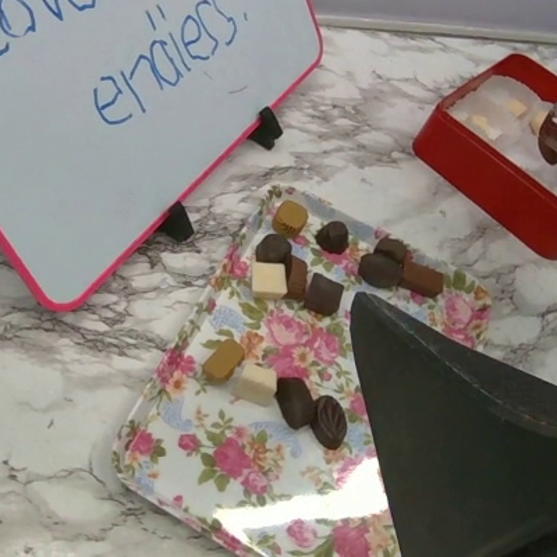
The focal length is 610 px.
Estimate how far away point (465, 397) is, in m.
0.087
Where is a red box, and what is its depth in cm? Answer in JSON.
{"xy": [469, 163], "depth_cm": 58.1}
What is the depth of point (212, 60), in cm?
51.9
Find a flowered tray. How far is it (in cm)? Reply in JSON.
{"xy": [286, 497], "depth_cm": 39.4}
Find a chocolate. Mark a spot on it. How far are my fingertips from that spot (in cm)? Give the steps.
Where the fingertips would meet: at (169, 307), depth ≈ 14.9 cm
Chocolate: at (294, 397), depth ≈ 41.6 cm
Ahead = object depth - fingertip depth = 41.6 - 14.9 = 26.7 cm
Right of the fingertips ≈ 7.3 cm
Down from the fingertips ≈ 9.6 cm
Straight-line distance = sqrt(ahead^2 + right^2 + down^2) = sqrt(26.7^2 + 7.3^2 + 9.6^2) = 29.3 cm
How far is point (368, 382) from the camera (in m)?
0.135
